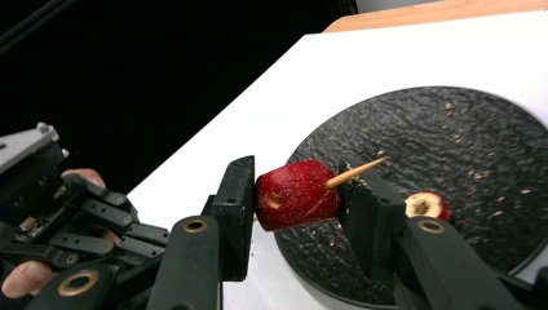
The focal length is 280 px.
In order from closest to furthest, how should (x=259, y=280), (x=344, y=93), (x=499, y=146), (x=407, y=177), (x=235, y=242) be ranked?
(x=235, y=242) < (x=499, y=146) < (x=407, y=177) < (x=259, y=280) < (x=344, y=93)

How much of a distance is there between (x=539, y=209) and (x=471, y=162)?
54mm

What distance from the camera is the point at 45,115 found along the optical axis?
2.969 feet

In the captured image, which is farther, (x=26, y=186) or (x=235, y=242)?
(x=26, y=186)

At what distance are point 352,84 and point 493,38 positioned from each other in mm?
154

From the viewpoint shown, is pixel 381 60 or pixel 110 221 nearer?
pixel 110 221

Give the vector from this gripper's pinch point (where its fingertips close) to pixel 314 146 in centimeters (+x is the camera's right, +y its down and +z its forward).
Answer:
(3.5, -1.5, 19.0)

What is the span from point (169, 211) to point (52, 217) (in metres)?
0.222

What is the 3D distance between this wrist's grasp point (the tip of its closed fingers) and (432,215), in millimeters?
114

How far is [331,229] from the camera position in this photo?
0.753 feet

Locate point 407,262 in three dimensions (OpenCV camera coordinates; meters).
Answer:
(0.030, 0.024, 0.063)

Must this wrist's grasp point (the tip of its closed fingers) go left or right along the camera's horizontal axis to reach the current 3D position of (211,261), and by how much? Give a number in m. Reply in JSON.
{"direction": "left", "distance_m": 0.021}

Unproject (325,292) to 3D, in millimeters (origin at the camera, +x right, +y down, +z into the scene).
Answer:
(34, 92, 186)

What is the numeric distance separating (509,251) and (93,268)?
189 mm

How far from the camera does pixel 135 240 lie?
186 millimetres

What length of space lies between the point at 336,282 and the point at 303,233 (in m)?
0.055

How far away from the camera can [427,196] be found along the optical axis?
0.186 meters

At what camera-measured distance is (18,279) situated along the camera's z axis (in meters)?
0.202

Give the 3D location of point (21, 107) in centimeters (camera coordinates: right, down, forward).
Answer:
(-78.9, -14.7, 87.3)

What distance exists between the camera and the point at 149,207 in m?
0.472

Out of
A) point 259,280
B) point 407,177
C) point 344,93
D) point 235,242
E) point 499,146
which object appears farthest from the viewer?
point 344,93

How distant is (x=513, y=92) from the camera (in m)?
0.237

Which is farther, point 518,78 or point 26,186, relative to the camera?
point 518,78

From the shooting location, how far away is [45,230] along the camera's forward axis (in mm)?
202

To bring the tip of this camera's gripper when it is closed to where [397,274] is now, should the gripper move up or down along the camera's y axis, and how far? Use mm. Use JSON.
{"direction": "down", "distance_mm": 23}

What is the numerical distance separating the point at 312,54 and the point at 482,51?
0.290 metres

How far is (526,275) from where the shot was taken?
154 mm
